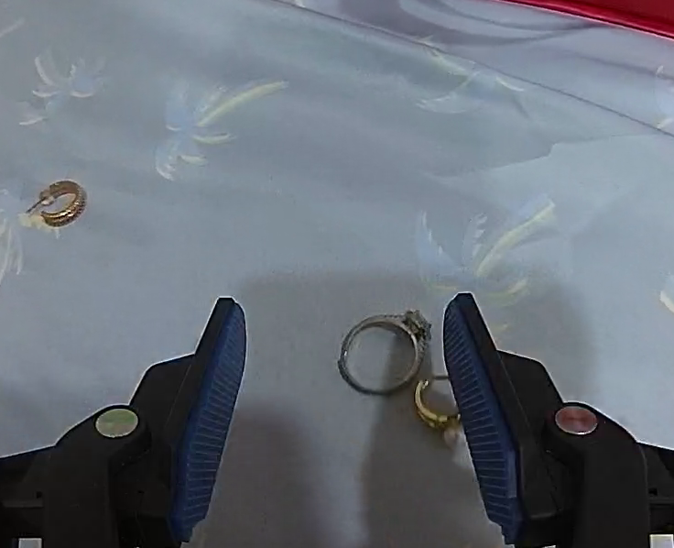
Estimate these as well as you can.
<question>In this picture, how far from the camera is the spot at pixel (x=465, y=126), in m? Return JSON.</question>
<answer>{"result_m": 0.173}</answer>
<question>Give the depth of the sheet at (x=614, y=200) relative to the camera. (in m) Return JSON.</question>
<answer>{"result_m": 0.155}</answer>
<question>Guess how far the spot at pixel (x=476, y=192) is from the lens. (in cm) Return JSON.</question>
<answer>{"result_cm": 16.3}</answer>
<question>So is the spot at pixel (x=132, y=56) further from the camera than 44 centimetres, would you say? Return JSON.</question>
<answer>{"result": false}</answer>
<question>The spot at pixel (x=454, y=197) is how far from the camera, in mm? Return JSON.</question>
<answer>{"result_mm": 163}</answer>
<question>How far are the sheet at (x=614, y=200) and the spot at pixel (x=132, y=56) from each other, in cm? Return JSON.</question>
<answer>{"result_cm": 19.1}</answer>
